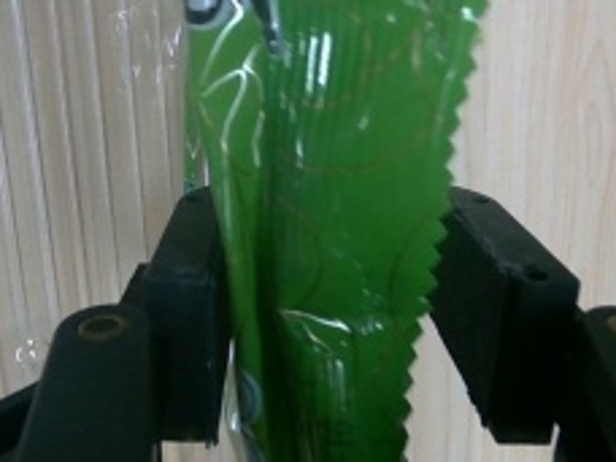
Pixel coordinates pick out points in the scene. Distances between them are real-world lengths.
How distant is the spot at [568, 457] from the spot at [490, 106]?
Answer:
Approximately 18.1 cm
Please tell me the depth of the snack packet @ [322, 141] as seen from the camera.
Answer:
Approximately 6.6 cm
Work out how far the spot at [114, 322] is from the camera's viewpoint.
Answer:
Approximately 7.0 cm
